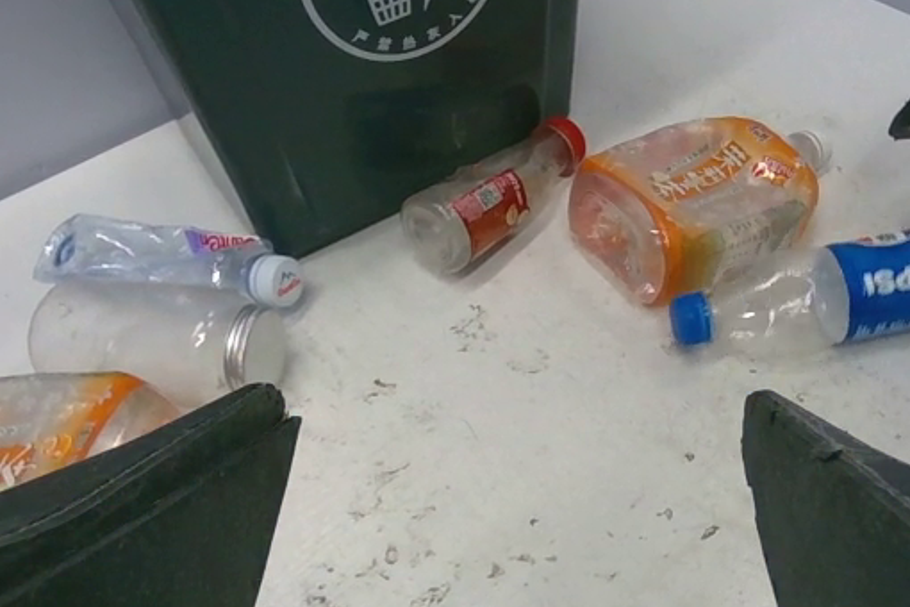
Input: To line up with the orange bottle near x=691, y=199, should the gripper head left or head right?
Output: Right.
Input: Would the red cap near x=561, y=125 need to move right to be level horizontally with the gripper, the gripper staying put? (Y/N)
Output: N.
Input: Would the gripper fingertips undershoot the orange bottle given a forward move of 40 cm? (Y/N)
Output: N.
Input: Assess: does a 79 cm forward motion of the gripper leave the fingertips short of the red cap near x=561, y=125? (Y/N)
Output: N.
